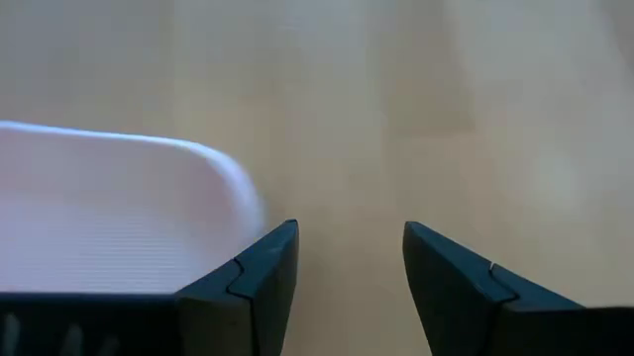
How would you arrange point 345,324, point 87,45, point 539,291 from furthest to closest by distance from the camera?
point 87,45 → point 345,324 → point 539,291

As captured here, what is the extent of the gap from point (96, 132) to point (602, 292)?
0.712 feet

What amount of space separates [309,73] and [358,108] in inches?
1.08

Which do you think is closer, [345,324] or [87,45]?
[345,324]

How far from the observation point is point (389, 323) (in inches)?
4.68

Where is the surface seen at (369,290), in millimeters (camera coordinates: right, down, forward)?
(19, 41, 122)

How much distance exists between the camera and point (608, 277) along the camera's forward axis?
133mm

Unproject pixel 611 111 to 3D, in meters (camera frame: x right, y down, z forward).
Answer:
(0.145, -0.035, 0.158)

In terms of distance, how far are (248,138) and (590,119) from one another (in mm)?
164

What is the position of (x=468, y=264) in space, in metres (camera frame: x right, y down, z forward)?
(0.034, 0.019, 0.073)

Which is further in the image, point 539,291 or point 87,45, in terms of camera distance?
point 87,45

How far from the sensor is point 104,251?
12.4 cm

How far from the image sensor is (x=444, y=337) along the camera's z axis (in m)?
0.075

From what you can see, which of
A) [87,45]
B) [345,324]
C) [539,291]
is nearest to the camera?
[539,291]

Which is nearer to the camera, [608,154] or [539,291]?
[539,291]

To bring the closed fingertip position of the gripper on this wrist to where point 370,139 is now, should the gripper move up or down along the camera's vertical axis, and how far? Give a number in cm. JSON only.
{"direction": "up", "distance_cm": 3.7}

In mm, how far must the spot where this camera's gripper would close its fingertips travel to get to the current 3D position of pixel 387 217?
28

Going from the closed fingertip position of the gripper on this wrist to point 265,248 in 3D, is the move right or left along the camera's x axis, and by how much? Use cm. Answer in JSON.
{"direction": "left", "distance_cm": 2.4}

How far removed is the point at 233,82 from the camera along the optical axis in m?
0.141

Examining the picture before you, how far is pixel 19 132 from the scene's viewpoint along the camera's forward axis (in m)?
0.123

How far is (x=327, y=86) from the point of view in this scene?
0.145 metres

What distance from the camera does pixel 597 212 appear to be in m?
0.141

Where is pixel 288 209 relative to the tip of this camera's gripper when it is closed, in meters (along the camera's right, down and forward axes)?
(-0.022, -0.008, 0.018)

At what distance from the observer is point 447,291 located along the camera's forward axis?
0.240ft

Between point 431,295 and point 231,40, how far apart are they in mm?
134

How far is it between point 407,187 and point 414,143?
0.021m

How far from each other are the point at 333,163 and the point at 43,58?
13.2 centimetres
